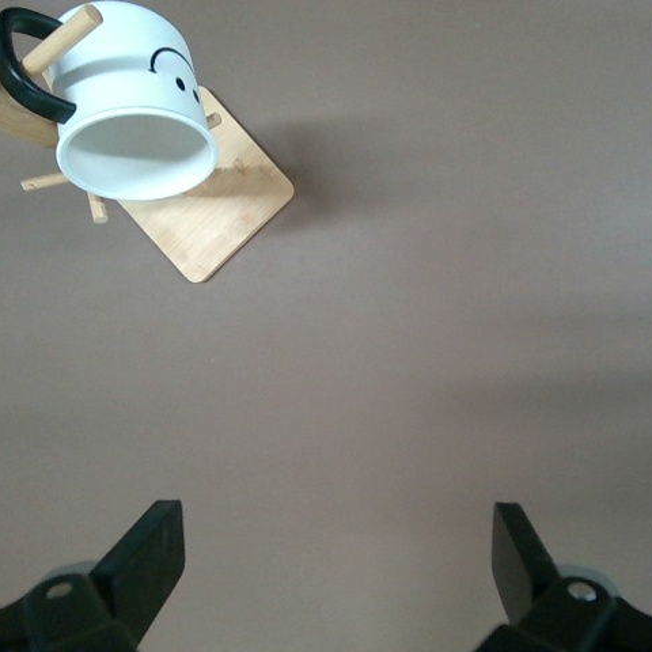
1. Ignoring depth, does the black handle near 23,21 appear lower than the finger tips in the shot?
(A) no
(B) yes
A
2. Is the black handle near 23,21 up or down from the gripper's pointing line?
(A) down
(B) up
B
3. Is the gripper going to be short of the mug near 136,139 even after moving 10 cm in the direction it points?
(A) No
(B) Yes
B
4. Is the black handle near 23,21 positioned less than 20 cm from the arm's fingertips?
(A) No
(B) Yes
A
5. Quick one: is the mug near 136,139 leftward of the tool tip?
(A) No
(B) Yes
B
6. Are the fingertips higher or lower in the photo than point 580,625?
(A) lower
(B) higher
B
